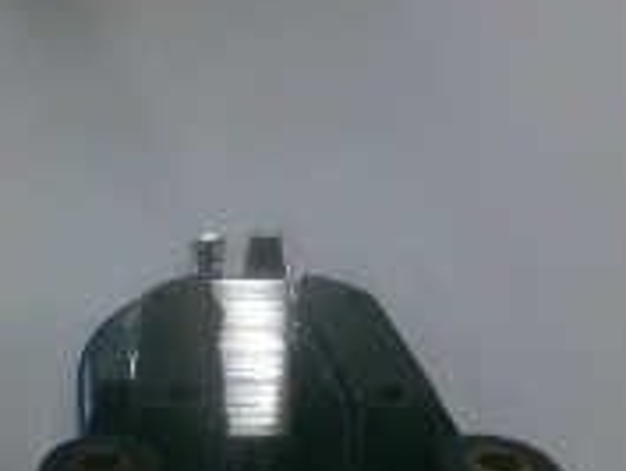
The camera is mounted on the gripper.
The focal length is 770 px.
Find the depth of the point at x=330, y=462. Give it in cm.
7.8cm.

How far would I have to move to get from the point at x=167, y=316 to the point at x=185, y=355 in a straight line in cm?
0.9cm.

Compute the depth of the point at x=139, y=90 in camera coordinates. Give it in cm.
18.8cm.

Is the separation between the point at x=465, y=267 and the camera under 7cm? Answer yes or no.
No.

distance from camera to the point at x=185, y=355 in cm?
8.2cm.

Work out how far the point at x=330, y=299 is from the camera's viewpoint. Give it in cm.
9.5cm.

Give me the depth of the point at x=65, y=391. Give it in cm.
14.3cm.

